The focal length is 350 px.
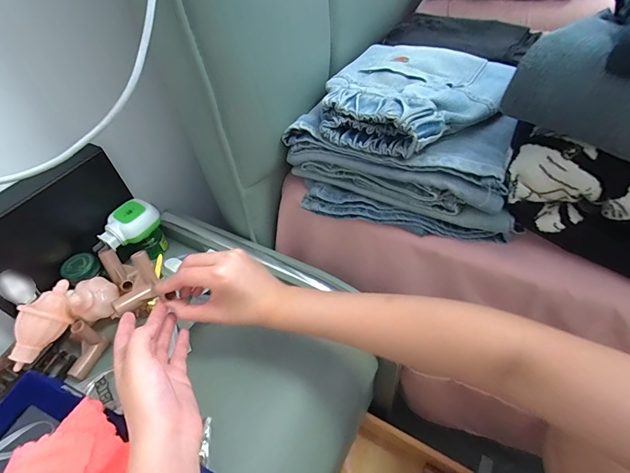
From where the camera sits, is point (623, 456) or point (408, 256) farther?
point (408, 256)

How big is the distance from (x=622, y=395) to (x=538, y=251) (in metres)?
0.178

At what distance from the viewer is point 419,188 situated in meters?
0.364

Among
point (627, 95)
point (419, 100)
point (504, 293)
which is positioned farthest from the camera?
point (504, 293)

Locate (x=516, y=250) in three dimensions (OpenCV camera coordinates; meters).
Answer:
(0.214, 0.015, 0.371)

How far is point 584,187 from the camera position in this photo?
0.299 meters

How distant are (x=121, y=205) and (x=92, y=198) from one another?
0.037 m

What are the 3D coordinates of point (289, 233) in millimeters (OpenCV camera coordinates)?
(-37, -5, 509)

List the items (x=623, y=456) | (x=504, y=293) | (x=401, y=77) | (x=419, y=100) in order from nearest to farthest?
(x=623, y=456)
(x=419, y=100)
(x=504, y=293)
(x=401, y=77)

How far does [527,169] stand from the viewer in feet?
1.056

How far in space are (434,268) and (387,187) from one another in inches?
4.40

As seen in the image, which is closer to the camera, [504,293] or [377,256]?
[504,293]

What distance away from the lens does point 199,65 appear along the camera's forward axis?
324 mm

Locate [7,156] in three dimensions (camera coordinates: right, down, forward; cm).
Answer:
(-33.8, -8.8, 38.5)

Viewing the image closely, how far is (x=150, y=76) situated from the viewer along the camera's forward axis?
43.1 cm

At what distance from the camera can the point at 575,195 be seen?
1.010 ft

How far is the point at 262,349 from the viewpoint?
43.6cm

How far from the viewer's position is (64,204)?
17.93 inches

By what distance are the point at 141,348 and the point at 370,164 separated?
0.275m

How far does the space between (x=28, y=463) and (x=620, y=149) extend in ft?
1.726

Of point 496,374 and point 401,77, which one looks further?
point 401,77

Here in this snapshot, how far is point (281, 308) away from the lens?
13.07 inches

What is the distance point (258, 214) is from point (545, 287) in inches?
13.58
